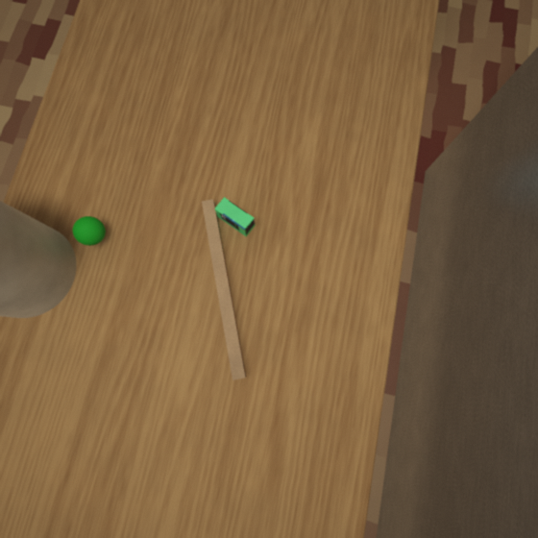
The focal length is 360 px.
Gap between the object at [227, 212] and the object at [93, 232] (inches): 6
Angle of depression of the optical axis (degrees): 78
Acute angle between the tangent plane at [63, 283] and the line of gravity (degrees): 0
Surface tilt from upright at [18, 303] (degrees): 0
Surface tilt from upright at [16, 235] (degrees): 0
